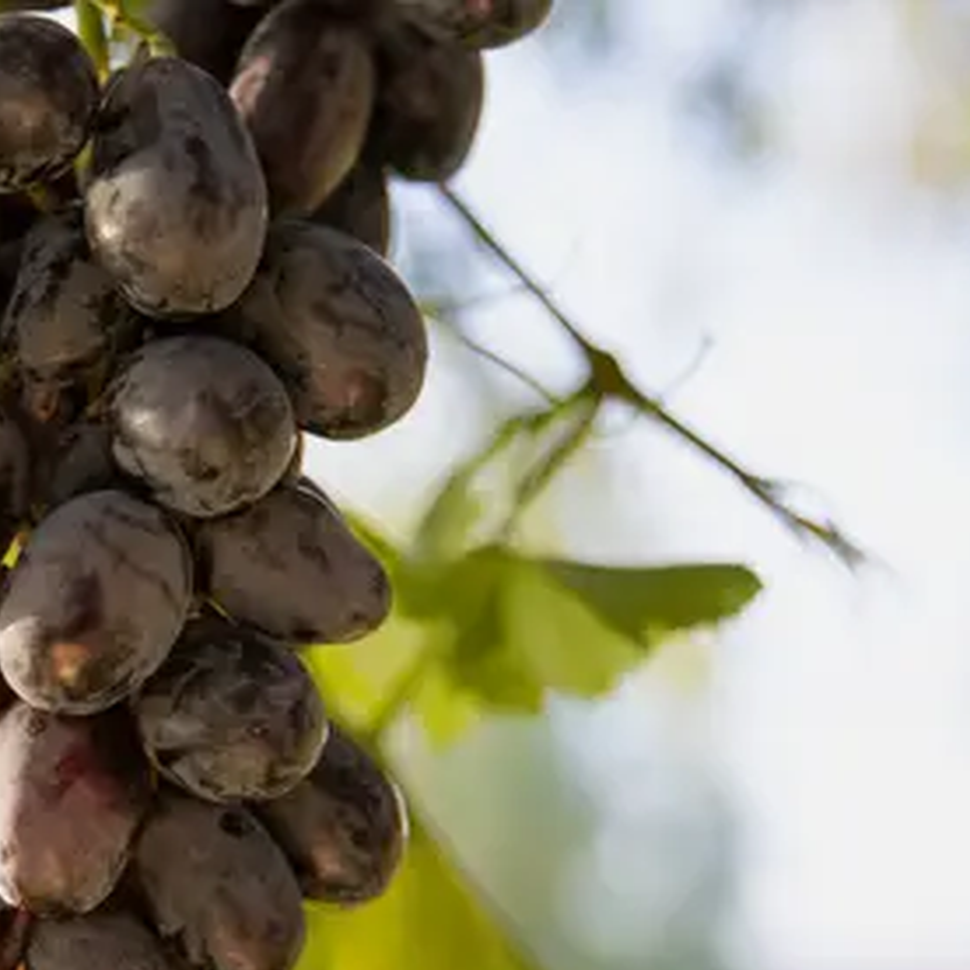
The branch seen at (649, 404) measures 0.1 in across.
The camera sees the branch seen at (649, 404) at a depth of 14.0 in.
